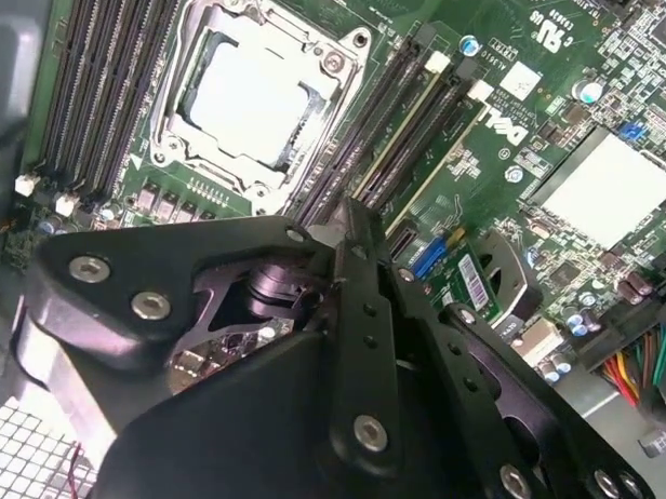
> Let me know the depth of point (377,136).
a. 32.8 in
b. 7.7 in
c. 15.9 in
b
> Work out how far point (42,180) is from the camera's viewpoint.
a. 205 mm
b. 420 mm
a
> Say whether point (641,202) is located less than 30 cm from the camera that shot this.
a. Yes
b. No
a
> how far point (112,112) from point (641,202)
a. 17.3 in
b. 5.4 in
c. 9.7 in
c
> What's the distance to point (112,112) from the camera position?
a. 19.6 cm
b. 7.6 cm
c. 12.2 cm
a
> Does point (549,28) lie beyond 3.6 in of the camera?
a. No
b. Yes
b
